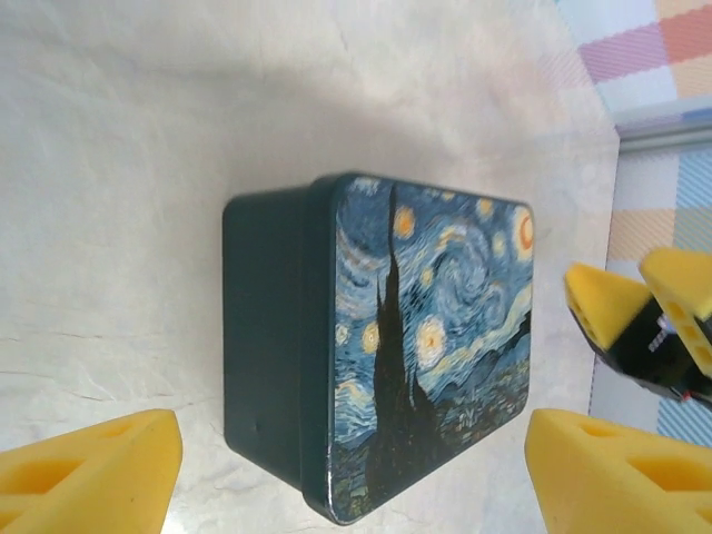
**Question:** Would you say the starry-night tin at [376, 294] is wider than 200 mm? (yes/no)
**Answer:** no

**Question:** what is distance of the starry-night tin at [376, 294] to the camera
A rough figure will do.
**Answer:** approx. 163 mm

